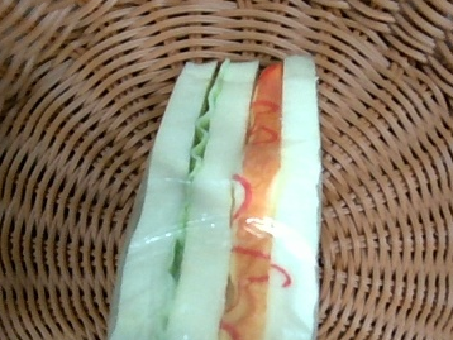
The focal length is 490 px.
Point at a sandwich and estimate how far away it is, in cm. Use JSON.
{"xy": [222, 277], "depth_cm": 12.1}
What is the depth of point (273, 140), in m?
0.14
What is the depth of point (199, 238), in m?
0.13
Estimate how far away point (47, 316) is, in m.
0.21
